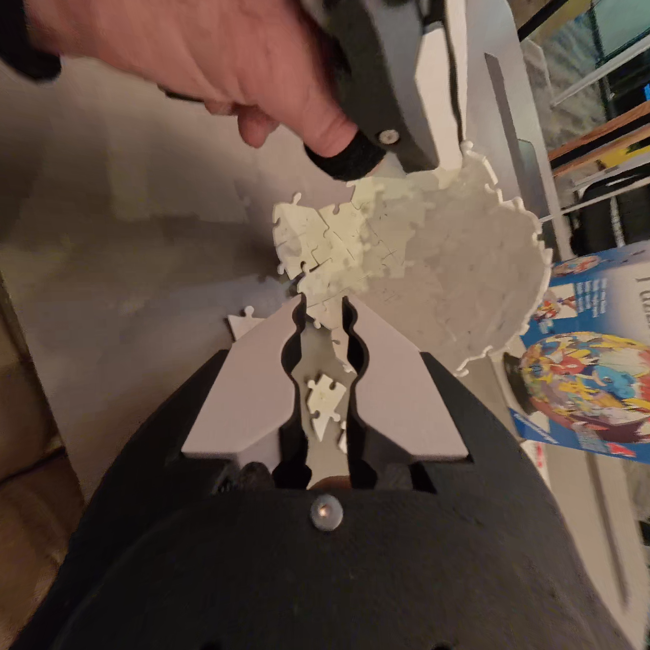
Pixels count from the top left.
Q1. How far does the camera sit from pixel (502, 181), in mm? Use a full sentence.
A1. The estimated depth of pixel (502, 181) from the camera is 398 mm.

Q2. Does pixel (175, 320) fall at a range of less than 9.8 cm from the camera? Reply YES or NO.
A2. NO.

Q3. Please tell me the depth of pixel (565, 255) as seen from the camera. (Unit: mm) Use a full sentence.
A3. From the viewpoint of this photo, pixel (565, 255) is 519 mm away.

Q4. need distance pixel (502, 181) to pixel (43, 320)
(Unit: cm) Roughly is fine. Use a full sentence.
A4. A string stretched from pixel (502, 181) to pixel (43, 320) would measure 52 cm.

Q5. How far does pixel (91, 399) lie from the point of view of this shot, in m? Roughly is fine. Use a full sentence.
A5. The estimated depth of pixel (91, 399) from the camera is 0.12 m.

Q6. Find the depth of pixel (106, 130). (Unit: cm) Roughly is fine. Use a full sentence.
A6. Looking through the camera, pixel (106, 130) is about 14 cm away.

